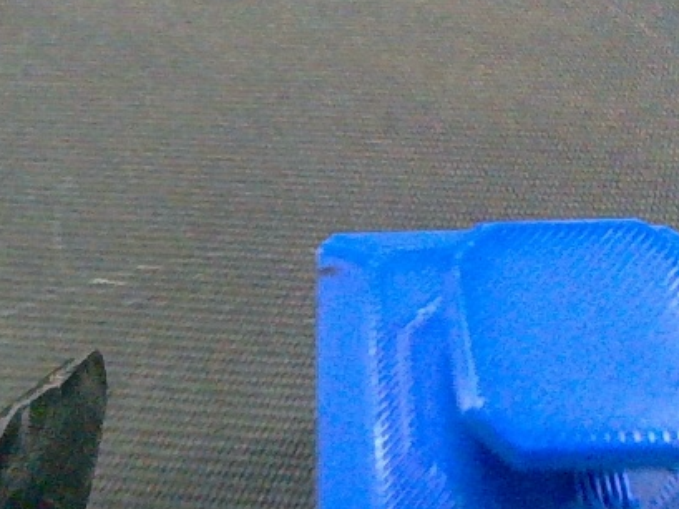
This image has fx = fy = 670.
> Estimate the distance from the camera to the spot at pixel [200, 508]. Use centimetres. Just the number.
13.0
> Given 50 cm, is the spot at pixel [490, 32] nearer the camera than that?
Yes.
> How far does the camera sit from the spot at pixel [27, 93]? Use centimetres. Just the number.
20.3
